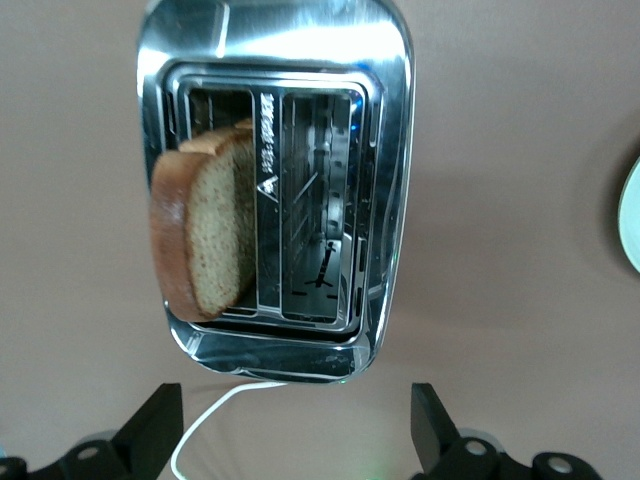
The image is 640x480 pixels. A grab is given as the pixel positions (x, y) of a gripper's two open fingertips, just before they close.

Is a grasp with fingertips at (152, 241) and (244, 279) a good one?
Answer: Yes

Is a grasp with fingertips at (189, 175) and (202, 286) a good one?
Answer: No

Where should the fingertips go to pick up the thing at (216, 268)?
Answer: [[142, 229], [251, 241]]

